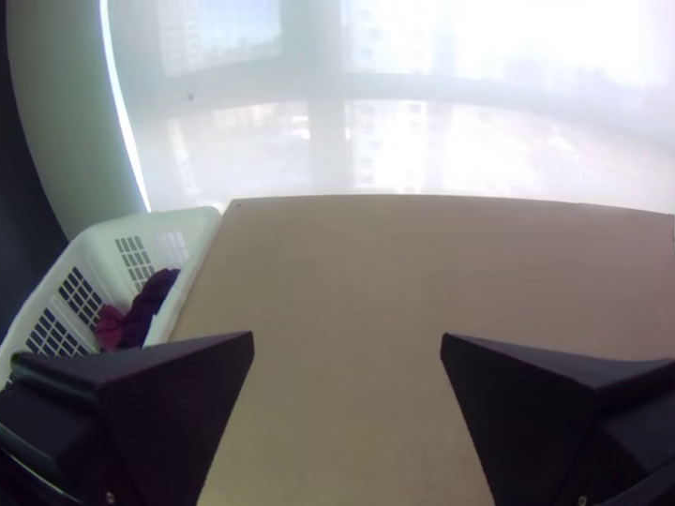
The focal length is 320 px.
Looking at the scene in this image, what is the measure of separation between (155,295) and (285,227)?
33.5 centimetres

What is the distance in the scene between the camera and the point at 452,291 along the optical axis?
0.391 m

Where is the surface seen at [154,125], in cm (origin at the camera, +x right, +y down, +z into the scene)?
(-49.9, -34.9, 72.9)

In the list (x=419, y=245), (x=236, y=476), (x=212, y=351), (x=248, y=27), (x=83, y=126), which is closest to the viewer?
(x=212, y=351)

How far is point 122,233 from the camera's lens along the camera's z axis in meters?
0.600

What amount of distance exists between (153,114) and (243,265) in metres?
0.590

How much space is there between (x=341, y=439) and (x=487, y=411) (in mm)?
224

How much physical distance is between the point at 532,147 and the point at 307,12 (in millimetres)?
642

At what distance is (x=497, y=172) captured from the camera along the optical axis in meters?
0.761

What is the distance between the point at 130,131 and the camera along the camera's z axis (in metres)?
0.740

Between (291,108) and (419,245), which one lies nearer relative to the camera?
(419,245)

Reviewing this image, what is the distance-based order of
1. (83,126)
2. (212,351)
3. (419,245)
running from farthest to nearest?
(83,126), (419,245), (212,351)

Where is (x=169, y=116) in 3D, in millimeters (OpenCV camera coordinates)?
(-444, -360, 715)

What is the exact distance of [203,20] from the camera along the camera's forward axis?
558 millimetres

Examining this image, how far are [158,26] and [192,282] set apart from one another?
2.152ft

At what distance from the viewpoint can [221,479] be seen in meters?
0.224

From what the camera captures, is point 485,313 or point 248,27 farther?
point 248,27

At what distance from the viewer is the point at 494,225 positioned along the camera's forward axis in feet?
1.642

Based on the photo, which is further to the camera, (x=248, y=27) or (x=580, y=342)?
(x=248, y=27)

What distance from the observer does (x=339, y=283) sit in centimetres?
41.6

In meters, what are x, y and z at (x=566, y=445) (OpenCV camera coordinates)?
(0.045, 0.038, 0.043)

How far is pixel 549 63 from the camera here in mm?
558

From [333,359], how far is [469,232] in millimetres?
305
